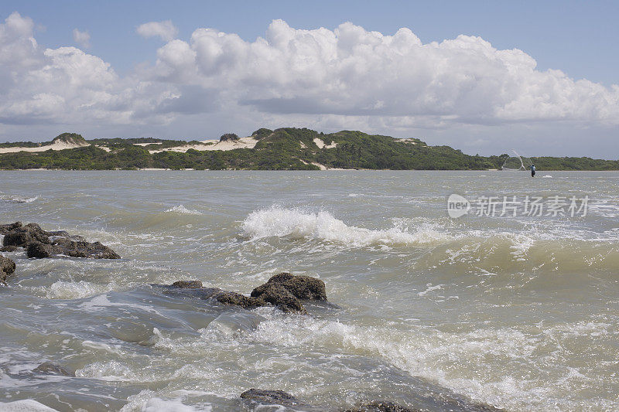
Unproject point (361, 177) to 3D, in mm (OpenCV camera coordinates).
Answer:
(6724, -3686, 62781)

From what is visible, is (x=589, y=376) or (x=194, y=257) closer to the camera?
(x=589, y=376)

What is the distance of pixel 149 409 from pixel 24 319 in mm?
3095

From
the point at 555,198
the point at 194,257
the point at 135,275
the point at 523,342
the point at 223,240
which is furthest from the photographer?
the point at 555,198

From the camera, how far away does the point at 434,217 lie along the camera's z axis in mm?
18109

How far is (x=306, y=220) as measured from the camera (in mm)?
14242

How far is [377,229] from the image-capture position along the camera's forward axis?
15102mm

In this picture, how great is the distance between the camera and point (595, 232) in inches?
557

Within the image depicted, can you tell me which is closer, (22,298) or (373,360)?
(373,360)

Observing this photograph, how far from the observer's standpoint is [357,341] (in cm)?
574

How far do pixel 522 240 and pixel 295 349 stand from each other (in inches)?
300

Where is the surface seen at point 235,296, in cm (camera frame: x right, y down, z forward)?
(-107, 131, 705)

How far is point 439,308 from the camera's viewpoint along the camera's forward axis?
7.51 meters

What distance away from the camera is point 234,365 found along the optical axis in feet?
16.1

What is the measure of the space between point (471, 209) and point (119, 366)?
64.6ft

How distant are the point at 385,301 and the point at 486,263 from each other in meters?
3.31

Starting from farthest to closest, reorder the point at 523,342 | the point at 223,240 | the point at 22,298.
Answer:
the point at 223,240 → the point at 22,298 → the point at 523,342

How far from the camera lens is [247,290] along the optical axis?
27.8 ft

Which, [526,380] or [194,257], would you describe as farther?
[194,257]

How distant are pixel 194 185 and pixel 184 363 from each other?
36583mm

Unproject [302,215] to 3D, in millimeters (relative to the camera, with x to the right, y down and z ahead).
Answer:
(-225, 285, 14953)

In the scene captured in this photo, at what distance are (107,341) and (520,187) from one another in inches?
1570

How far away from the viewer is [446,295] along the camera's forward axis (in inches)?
329
